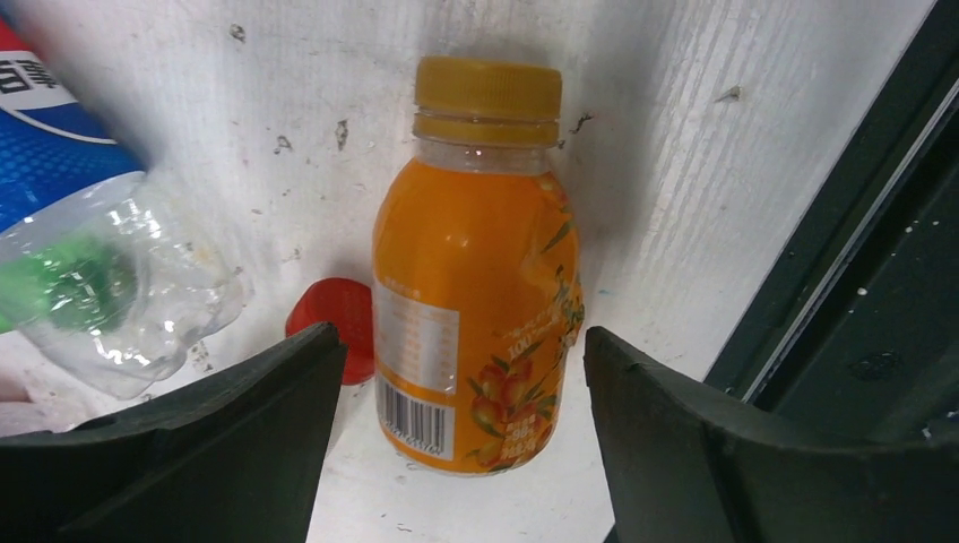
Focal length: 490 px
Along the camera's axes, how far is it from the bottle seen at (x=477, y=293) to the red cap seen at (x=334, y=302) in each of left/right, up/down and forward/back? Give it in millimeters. 53 left / 5 down / 56 forward
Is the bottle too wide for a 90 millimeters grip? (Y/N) N
